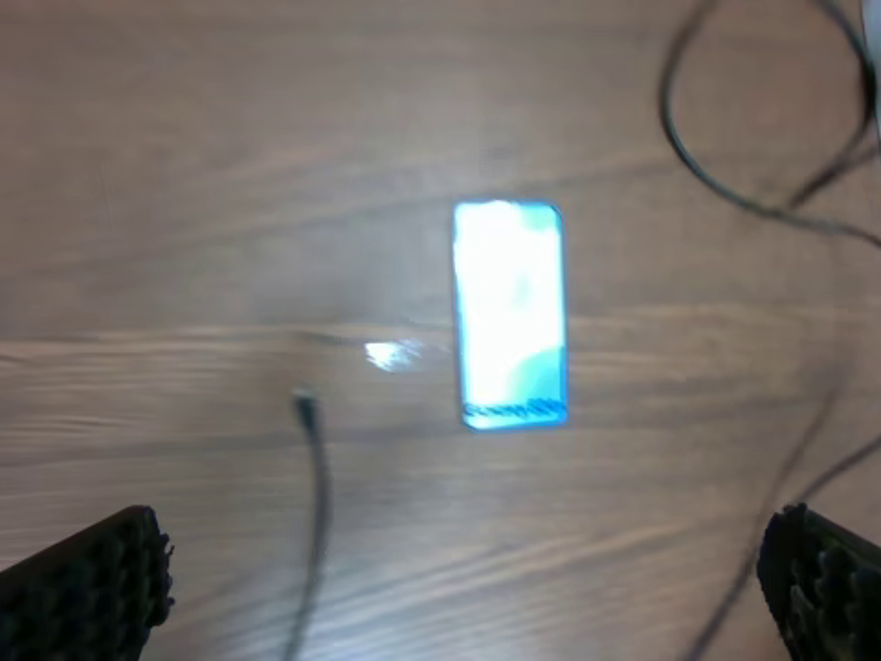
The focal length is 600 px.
Approach-axis distance from fingertips to the phone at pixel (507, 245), please. [cm] Reply in plain English.
The approach depth from the fingertips to the phone is about 33.3 centimetres.
How much left-right adjustment before the fingers are lined up with the phone in cm? Reply in plain English.
The side-to-side move that centers the gripper on the phone is 3.8 centimetres to the right.
